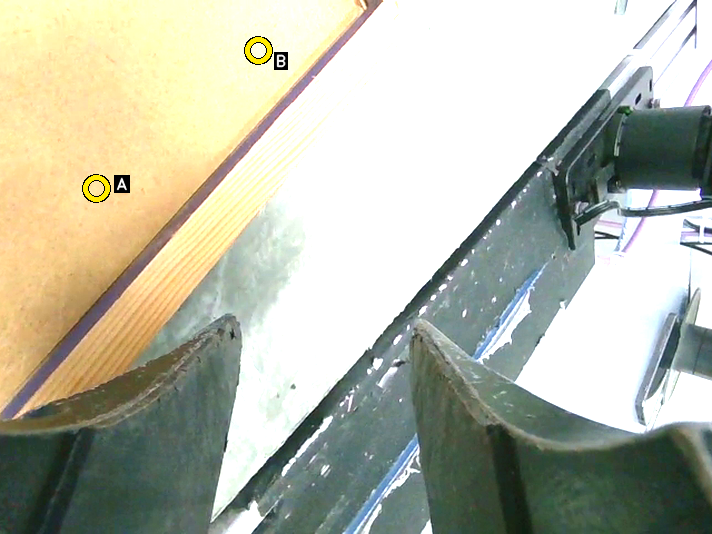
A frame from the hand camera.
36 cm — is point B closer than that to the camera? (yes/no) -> yes
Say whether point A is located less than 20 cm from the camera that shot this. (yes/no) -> yes
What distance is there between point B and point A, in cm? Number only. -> 6.5
